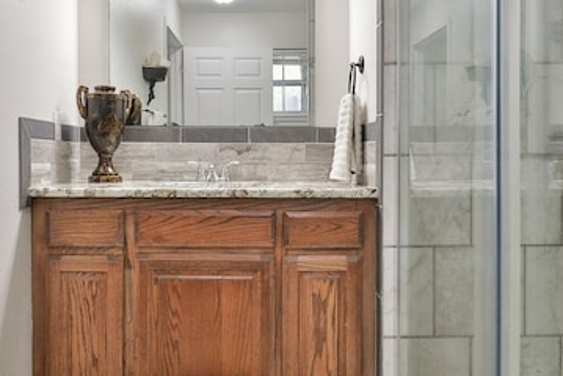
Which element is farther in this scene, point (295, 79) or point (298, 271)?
point (295, 79)

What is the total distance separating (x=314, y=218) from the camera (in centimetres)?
203

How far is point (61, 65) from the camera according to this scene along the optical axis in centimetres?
228

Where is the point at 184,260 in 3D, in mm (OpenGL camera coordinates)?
(-339, -249, -2028)

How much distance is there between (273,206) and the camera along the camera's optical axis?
203 cm

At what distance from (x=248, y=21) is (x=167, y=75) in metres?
0.44

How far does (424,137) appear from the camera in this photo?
168cm

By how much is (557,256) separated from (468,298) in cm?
39

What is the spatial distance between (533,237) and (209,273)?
3.88 ft

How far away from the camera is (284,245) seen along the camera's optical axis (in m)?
2.04

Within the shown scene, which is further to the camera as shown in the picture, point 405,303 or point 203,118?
point 203,118

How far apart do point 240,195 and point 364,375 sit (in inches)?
29.2

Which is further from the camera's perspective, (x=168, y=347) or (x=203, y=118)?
(x=203, y=118)

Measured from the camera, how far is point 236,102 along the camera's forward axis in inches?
101

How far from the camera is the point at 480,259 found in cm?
132

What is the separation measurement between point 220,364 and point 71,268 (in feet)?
2.00

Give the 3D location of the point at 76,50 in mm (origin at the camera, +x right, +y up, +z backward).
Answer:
(-917, 611, -2494)

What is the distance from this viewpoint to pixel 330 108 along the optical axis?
2.60 meters

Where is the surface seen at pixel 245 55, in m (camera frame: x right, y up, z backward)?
(-0.16, 0.60, -2.57)

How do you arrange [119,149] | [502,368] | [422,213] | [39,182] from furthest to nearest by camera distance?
[119,149] > [39,182] > [422,213] > [502,368]

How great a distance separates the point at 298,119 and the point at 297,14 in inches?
18.7

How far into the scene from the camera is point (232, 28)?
256cm

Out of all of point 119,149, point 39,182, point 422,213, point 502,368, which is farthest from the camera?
point 119,149
